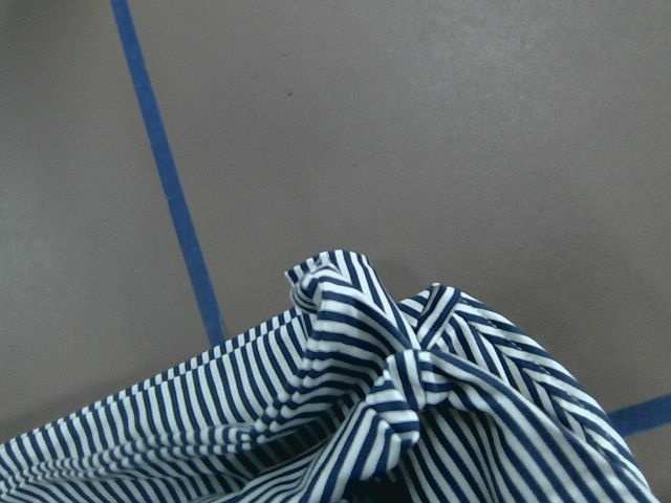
Which is the far one, the gathered knot or the spot at pixel (468, 174)? If it isn't there, say "skip".
Farther: the spot at pixel (468, 174)
Please tell me the depth of the spot at pixel (652, 474) as seen from the camera. No need to be exact.
Around 18 centimetres.
